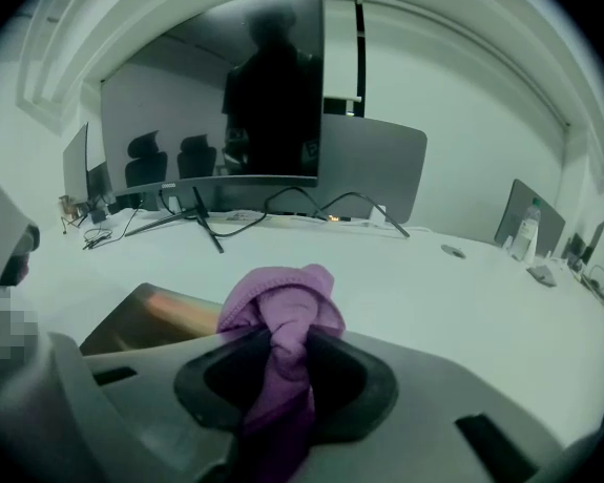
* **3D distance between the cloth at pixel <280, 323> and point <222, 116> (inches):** 11.6
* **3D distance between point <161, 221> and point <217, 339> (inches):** 16.4
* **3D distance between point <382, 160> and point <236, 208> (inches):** 15.5
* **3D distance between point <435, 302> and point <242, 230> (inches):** 14.0
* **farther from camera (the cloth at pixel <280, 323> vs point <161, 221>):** point <161, 221>
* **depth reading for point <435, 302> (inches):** 6.5
